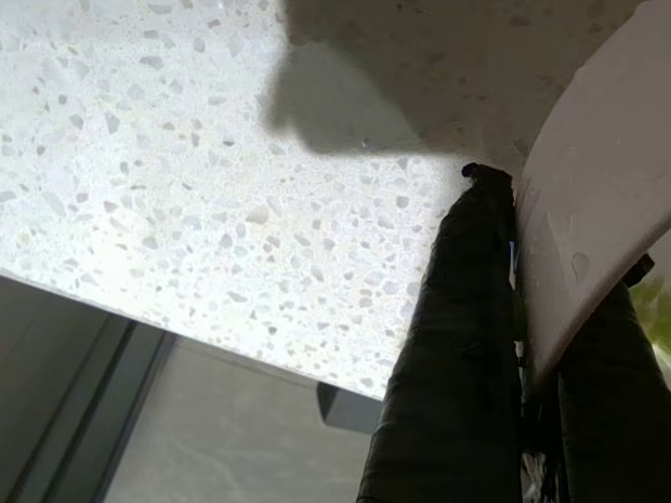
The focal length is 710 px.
I wonder if the spot at (347, 103) is further away from the camera than the spot at (347, 370). Write 1 for yes and 0 for no.
0

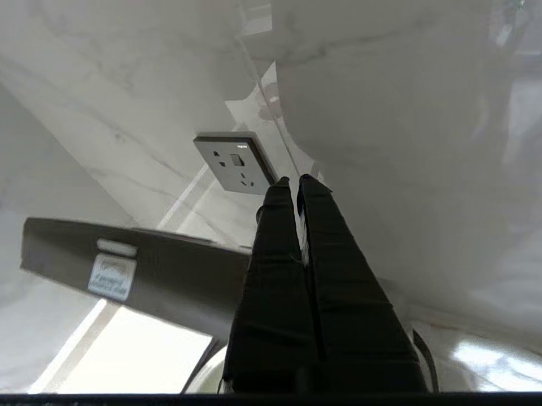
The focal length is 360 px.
I wonder if the spot at (144, 358) is further away from the camera than the spot at (493, 256). Write 1 for yes and 0 for no.
1

